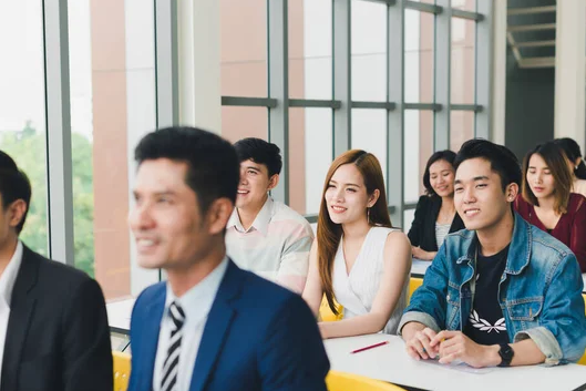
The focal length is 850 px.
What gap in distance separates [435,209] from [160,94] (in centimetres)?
181

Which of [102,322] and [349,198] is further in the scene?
[349,198]

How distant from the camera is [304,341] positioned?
4.45ft

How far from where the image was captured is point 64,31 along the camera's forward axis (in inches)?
173

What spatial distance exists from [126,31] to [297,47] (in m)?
1.61

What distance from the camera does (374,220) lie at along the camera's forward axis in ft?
11.0

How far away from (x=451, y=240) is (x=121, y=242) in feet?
8.51

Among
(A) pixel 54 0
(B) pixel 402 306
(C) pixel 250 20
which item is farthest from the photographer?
(C) pixel 250 20

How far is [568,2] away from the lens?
8840mm

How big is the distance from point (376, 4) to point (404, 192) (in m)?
1.69

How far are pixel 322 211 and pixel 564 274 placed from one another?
1032mm

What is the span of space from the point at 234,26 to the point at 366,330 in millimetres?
3097

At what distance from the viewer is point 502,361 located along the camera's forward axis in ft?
8.26

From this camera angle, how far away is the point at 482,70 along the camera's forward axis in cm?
851

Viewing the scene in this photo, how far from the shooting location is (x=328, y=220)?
335cm

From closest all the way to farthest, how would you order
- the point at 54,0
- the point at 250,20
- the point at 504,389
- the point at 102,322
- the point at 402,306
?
the point at 102,322 < the point at 504,389 < the point at 402,306 < the point at 54,0 < the point at 250,20

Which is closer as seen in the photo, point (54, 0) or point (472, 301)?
point (472, 301)

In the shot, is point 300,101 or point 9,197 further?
point 300,101

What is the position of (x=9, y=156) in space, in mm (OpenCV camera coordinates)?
(-605, -83, 1818)

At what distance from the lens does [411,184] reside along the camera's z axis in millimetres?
7724

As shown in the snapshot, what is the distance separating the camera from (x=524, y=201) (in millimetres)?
4789

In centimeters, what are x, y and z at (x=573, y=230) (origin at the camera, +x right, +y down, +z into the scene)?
(147, 19, 444)

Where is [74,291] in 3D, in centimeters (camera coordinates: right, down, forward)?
(-44, 20, 173)
